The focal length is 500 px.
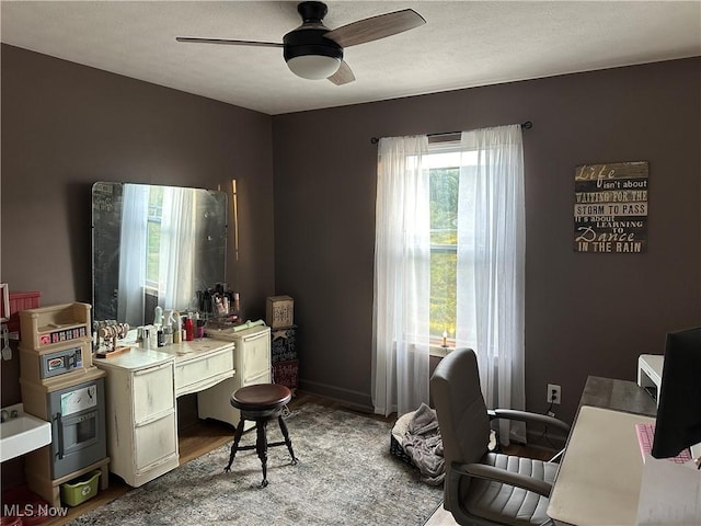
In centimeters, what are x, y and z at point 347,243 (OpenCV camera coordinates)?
(-2, -16, 416)

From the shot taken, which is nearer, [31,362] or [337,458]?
[31,362]

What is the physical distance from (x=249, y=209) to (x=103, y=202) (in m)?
1.39

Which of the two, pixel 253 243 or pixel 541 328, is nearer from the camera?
pixel 541 328

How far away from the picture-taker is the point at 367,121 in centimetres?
399

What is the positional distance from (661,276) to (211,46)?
2.88 meters

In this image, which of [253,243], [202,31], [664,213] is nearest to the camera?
[202,31]

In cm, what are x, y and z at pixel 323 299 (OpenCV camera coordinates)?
(-23, 31, 432)

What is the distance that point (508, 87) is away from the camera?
339 cm

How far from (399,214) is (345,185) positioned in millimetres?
589

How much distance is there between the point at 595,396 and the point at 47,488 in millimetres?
2794

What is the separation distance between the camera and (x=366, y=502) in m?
2.75

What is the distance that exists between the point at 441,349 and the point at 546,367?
0.74 meters

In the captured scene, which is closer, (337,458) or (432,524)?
(432,524)

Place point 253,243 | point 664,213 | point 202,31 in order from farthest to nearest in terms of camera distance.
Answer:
point 253,243
point 664,213
point 202,31

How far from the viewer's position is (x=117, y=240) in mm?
3127

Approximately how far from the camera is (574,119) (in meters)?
3.19

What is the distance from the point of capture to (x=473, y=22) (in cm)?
235

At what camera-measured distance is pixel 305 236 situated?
4.38 m

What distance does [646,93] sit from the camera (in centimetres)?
298

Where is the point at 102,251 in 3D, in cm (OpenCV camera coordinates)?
(-150, -7, 305)

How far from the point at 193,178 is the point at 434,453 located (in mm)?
2551

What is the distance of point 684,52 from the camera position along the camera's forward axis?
110 inches
